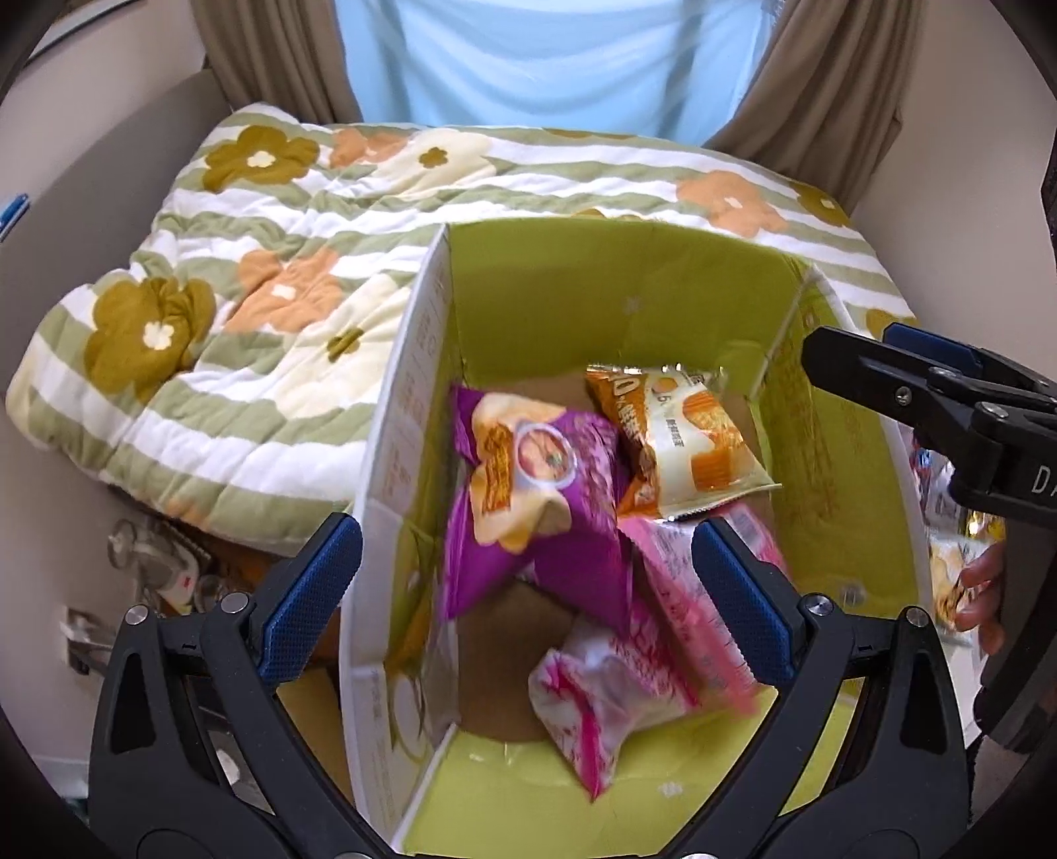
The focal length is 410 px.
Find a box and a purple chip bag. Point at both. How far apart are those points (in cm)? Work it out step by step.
Box: at (479, 752), depth ≈ 18.1 cm
Purple chip bag: at (534, 514), depth ≈ 18.4 cm
Difference across the image ≈ 16.6 cm
Depth difference = 18.4 - 18.1 = 0.3 cm
Total distance = √(difference across the image² + depth difference²) = √(16.6² + 0.3²) = 16.6 cm
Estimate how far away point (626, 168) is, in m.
0.882
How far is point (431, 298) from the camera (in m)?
0.210
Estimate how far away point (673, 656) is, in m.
0.192
